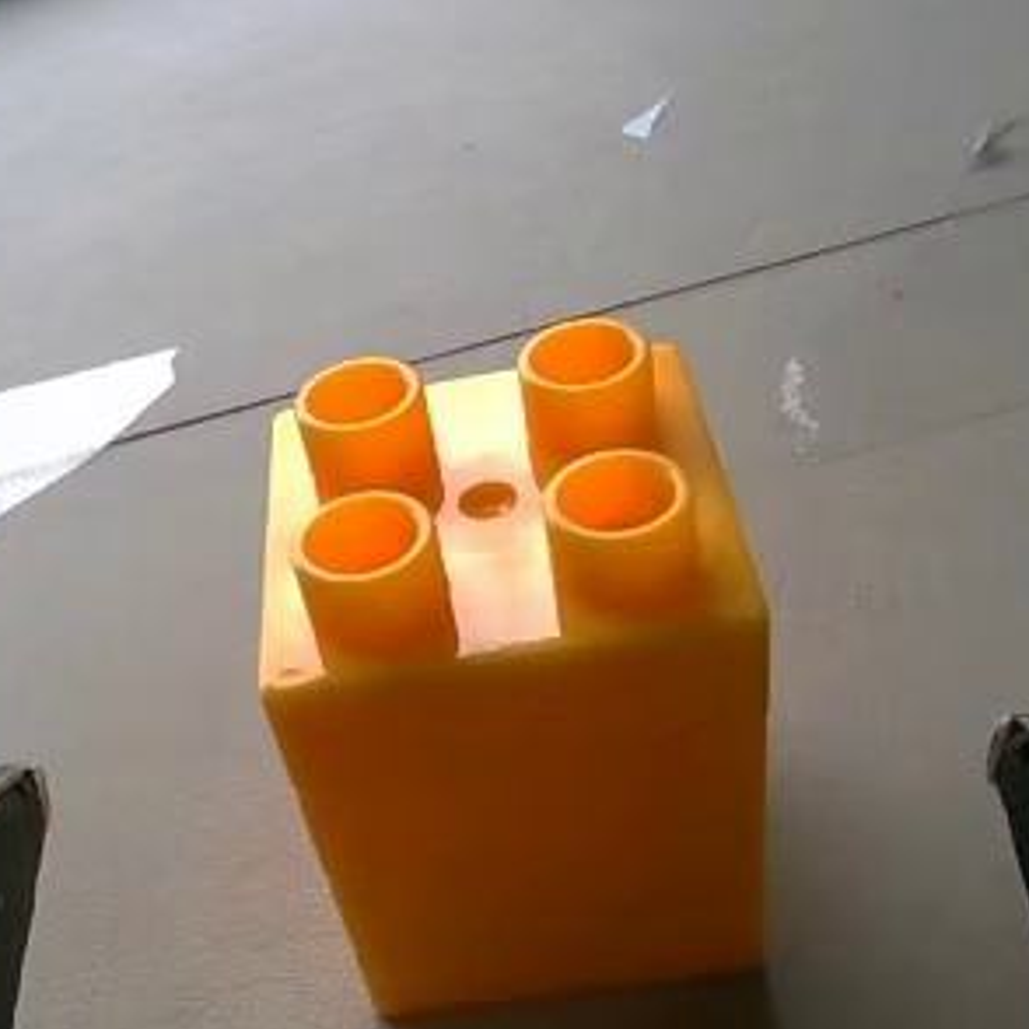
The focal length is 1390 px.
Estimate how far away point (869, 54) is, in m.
0.22
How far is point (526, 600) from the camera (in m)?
0.09
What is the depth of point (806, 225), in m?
0.18
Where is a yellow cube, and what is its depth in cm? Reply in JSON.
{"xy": [512, 614], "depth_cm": 8.9}
